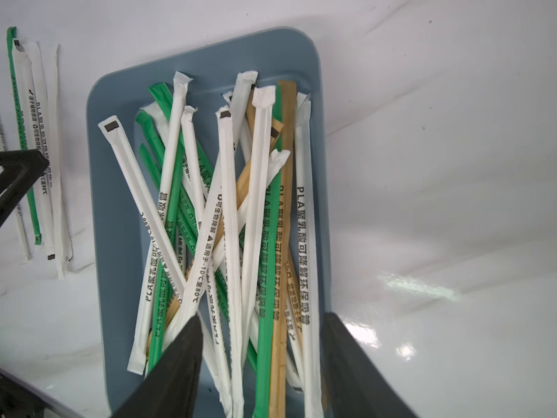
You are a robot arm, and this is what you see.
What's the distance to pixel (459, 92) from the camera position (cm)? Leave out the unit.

16

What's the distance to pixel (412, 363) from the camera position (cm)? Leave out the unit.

17

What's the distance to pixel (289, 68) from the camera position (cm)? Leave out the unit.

17

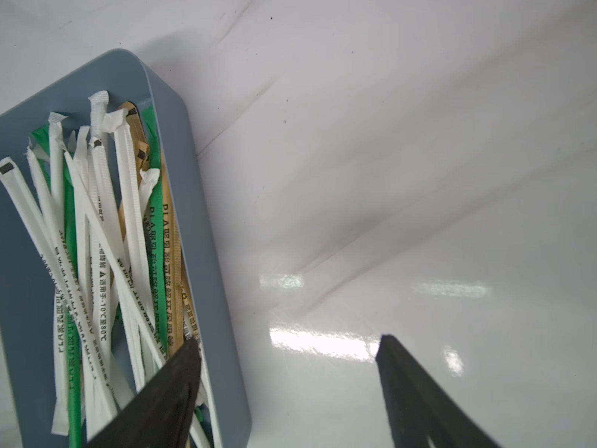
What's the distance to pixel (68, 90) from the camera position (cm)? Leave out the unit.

16

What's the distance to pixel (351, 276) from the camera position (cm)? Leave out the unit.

16

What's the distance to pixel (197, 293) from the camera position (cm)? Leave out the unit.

14

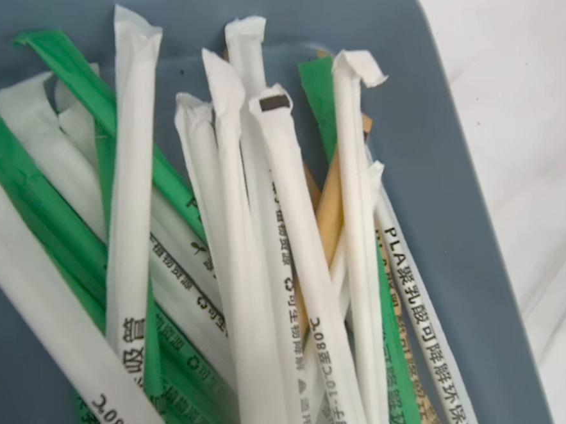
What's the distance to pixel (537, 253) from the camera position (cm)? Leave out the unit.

23

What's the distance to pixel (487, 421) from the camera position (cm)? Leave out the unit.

17

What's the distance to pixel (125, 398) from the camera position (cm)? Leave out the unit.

11

